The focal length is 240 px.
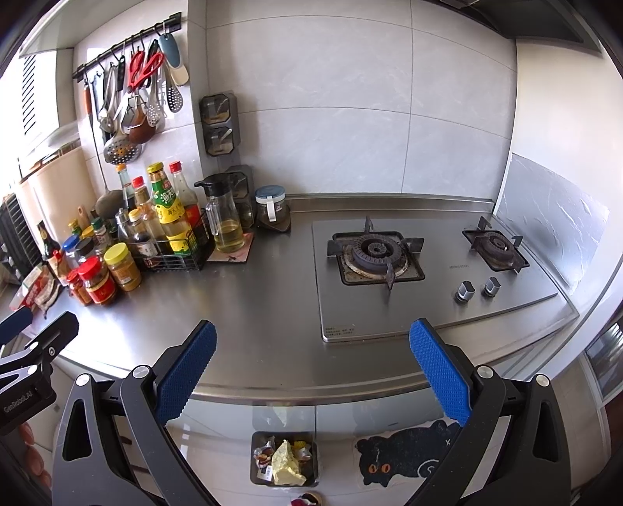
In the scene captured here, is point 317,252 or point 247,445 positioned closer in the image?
point 317,252

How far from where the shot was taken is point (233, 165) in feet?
2.185

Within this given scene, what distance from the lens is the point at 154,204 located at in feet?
1.441

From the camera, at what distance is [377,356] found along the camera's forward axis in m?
0.361

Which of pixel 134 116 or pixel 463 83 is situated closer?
pixel 134 116

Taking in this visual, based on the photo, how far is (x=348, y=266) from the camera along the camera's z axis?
532 mm

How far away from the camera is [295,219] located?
721mm

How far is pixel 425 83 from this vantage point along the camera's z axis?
0.519 meters

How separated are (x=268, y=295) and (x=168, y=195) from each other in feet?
0.997

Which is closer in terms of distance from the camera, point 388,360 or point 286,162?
point 388,360

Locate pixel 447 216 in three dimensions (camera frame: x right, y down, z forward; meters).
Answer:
(0.473, -0.134, 0.727)

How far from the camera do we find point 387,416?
0.540 m

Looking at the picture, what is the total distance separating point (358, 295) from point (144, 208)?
0.510 metres

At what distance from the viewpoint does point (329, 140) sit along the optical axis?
0.642 meters

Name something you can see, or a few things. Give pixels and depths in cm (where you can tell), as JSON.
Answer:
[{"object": "black cat mat", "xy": [404, 456]}, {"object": "two-burner gas stove", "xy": [420, 264], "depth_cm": 52.8}]

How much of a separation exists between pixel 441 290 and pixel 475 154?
575 millimetres

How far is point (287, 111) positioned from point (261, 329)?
56.4 cm

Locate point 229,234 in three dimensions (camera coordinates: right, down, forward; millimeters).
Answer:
(-199, -51, 561)
